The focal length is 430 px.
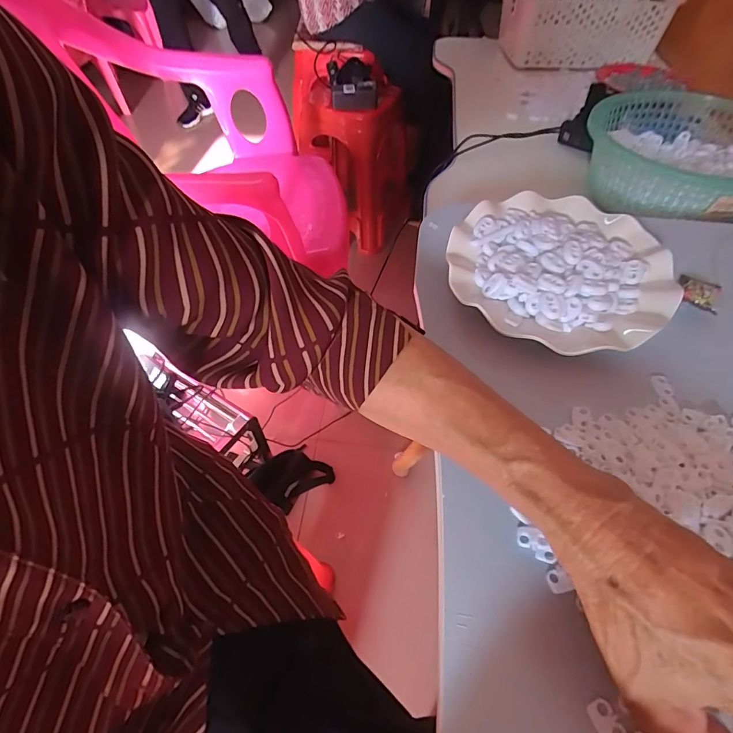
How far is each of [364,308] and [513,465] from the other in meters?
0.13

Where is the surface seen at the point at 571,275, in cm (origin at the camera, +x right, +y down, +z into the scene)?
(16.2, -7.2, 34.3)

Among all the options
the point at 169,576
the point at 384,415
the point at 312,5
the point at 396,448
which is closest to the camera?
the point at 384,415

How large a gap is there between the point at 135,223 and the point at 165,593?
0.777 feet

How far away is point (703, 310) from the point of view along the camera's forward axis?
0.35 meters

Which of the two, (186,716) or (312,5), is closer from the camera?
(186,716)

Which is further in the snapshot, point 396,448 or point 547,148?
point 396,448

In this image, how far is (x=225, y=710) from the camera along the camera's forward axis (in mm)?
304

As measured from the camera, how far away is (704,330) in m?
0.34

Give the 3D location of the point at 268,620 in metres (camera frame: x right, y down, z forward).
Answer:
(-0.079, 0.205, 0.350)

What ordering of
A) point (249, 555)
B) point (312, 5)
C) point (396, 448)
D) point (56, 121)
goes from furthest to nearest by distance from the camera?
point (312, 5), point (396, 448), point (249, 555), point (56, 121)

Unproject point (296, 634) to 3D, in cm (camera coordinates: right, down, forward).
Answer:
(-5.8, 22.3, 36.1)

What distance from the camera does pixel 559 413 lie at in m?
0.30

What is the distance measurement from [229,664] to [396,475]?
0.73m

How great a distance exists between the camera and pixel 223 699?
30.7 cm

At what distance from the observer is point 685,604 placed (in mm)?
170

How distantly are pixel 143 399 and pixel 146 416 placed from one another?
0.01 meters

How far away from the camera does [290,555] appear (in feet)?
1.31

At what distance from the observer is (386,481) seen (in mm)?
1018

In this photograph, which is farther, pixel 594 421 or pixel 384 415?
pixel 594 421

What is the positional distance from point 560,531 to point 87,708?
0.924 ft

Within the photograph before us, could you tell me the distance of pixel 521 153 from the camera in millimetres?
684

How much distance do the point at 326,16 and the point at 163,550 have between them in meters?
2.42
